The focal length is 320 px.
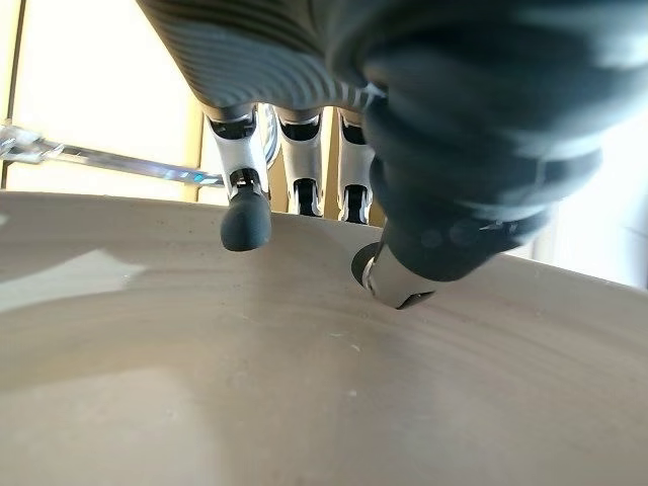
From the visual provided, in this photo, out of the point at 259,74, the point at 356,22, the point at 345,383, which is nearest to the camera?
the point at 356,22

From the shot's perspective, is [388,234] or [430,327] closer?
[388,234]

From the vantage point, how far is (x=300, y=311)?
0.501 feet

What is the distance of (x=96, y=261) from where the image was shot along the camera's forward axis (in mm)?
147

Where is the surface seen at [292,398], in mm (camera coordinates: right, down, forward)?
(-16, 56, 129)

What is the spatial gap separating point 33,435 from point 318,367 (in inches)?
3.80

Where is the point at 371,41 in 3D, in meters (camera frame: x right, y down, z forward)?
(0.008, -0.045, 0.065)

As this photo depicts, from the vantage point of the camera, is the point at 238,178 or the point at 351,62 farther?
the point at 238,178

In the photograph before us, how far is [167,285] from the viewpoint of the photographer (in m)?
0.15

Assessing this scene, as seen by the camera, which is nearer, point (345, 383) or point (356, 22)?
point (356, 22)

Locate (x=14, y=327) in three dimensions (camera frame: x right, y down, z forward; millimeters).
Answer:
(-126, 26, 125)

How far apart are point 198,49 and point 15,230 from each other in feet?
0.40

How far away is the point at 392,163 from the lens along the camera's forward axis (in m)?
0.08

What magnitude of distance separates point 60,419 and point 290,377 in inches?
3.12

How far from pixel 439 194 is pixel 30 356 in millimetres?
156

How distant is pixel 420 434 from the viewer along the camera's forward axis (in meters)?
0.12

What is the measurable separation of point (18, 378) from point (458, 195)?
0.16 m

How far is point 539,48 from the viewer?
54mm

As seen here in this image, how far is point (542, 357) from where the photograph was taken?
0.483 feet

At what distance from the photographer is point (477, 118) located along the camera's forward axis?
0.210 ft

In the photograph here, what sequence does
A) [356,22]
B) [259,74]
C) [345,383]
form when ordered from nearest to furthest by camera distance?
1. [356,22]
2. [259,74]
3. [345,383]

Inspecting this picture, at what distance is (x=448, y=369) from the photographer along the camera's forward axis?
143mm
